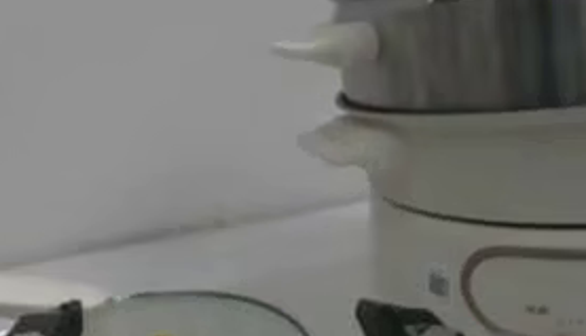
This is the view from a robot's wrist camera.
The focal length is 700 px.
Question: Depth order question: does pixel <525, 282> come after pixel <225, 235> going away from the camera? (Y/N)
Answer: N

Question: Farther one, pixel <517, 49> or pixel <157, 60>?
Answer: pixel <157, 60>

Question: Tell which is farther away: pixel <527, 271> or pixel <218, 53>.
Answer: pixel <218, 53>

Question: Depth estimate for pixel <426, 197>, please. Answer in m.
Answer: 0.388 m

